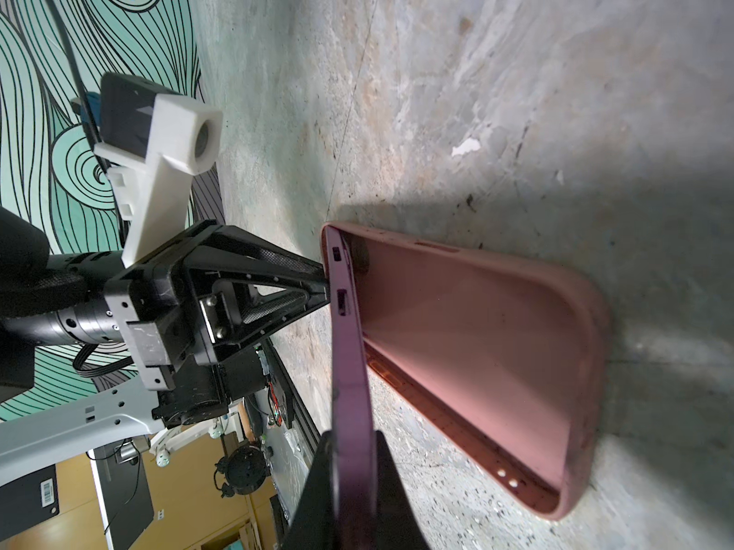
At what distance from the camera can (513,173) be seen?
0.301 ft

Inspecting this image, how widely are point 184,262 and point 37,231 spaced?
0.293 ft

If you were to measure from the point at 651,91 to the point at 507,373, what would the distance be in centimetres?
7.9

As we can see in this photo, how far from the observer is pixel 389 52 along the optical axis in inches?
4.86

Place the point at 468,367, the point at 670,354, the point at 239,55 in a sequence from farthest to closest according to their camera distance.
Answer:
the point at 239,55 > the point at 468,367 > the point at 670,354

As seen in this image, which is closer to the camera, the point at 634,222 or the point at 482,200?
the point at 634,222

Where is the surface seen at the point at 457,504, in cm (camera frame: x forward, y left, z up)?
(14.9, -4.2, -10.1)

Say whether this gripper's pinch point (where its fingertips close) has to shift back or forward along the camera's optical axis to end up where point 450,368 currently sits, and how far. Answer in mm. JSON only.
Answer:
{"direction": "forward", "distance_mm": 34}

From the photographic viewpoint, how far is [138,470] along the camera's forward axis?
878mm

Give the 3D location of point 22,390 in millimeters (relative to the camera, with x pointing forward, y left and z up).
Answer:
(193, 225, -70)

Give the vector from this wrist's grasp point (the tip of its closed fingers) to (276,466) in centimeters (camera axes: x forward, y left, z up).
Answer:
(58.4, 19.4, -34.7)

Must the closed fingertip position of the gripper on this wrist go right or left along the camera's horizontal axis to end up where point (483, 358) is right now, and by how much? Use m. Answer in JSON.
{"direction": "right", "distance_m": 0.047}

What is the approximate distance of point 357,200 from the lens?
0.550 ft

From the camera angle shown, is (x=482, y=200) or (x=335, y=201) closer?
(x=482, y=200)

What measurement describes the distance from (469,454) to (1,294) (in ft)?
0.75

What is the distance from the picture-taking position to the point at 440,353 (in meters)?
0.13

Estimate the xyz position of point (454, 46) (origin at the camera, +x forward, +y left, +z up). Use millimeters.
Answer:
(99, -27, 68)

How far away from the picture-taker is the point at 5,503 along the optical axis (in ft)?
2.14

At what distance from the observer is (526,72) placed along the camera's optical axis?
83 mm

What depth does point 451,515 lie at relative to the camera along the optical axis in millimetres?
155

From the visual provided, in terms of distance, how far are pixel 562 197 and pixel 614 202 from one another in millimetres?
11

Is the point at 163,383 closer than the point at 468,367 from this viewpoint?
No

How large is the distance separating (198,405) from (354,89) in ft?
1.31

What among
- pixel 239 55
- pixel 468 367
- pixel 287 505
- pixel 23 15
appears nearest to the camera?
pixel 468 367

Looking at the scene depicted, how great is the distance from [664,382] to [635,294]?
0.063 feet

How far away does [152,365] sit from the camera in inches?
6.27

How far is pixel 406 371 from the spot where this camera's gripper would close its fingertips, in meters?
0.07
